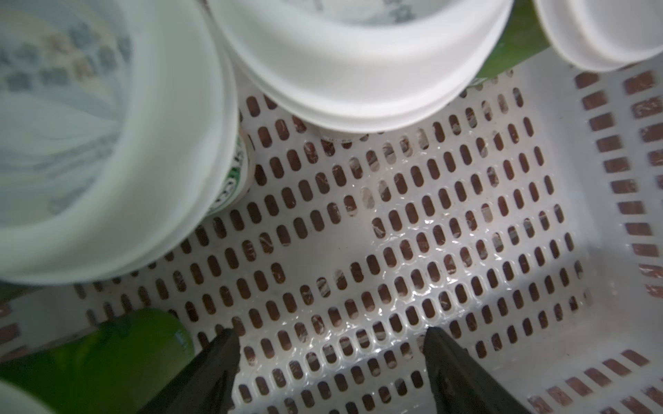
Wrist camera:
To grasp the white perforated plastic basket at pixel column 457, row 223, the jaws have to slide right.
The forward offset of the white perforated plastic basket from the gripper's fingertips along the gripper's axis is five centimetres.
